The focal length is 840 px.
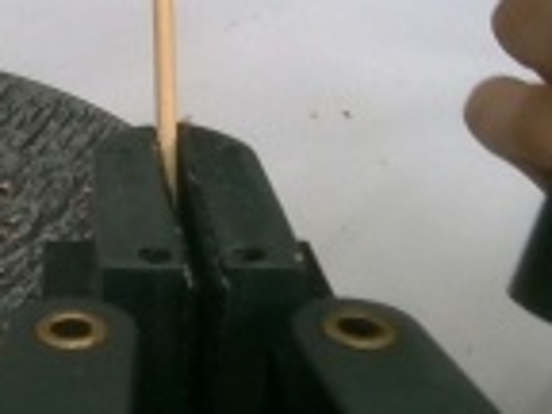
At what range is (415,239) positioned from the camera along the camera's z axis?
0.306 meters

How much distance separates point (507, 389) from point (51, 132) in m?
0.157

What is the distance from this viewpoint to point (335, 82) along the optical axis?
1.171 feet

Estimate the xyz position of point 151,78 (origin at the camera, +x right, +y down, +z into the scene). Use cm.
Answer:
(-4.8, -4.9, 31.6)

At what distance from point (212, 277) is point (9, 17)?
0.866ft

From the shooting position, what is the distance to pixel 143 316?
78 mm

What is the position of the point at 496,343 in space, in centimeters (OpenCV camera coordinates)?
(6.5, 4.2, 28.5)

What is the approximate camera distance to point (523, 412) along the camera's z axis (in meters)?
0.269

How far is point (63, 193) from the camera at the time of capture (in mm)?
241

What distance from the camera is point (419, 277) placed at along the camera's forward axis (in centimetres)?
29.3

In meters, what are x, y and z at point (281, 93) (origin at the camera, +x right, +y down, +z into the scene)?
(0.001, -0.045, 0.338)

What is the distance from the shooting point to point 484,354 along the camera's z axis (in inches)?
11.00

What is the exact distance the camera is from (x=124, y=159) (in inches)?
3.80

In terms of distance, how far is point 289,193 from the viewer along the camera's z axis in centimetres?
29.9

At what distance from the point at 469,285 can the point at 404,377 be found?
236 mm
